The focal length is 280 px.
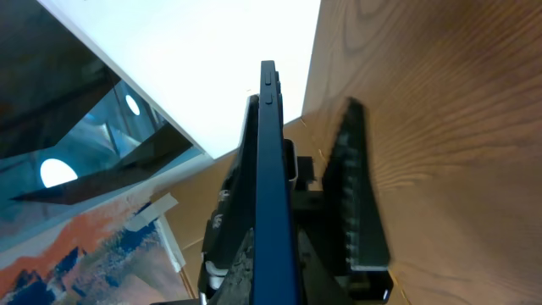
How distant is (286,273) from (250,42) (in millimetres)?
473

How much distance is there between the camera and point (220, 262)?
0.117 metres

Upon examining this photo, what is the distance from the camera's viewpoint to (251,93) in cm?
64.5

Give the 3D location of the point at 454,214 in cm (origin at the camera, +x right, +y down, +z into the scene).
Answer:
(27.8, 9.5, 40.7)

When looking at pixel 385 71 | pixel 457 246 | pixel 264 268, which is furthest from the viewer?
pixel 457 246

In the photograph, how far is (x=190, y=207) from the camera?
2.829 ft

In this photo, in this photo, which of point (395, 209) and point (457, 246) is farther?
point (395, 209)

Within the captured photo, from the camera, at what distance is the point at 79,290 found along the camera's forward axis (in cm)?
80.4

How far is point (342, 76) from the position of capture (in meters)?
0.530

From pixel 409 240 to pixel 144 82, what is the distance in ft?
2.022

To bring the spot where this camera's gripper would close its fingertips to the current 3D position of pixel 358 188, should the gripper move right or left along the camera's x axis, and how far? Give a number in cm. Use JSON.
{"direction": "right", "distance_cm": 3.9}

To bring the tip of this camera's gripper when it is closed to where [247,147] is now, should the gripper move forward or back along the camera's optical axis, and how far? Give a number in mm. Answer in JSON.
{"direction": "forward", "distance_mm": 23}

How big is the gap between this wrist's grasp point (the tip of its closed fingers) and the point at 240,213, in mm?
27

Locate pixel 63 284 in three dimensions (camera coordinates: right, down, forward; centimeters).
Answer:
(-60.6, 39.4, 80.6)

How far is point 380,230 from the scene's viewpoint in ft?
0.396

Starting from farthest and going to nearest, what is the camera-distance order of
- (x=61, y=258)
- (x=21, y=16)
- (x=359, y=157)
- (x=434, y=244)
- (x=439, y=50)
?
(x=61, y=258) → (x=21, y=16) → (x=434, y=244) → (x=439, y=50) → (x=359, y=157)

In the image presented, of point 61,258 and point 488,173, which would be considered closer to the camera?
point 488,173

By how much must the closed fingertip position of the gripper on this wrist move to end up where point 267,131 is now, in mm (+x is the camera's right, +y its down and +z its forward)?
(0, -42, 8)

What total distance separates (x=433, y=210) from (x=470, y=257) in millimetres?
83

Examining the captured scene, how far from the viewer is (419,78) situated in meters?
0.342

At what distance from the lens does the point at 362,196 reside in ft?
0.387

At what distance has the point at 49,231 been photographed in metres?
0.836

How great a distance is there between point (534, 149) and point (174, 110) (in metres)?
0.545

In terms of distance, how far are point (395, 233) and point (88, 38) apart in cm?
69.7

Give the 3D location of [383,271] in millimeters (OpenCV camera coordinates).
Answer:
(52, 55, 125)

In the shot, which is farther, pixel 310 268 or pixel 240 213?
pixel 240 213

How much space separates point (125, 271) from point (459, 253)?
852 millimetres
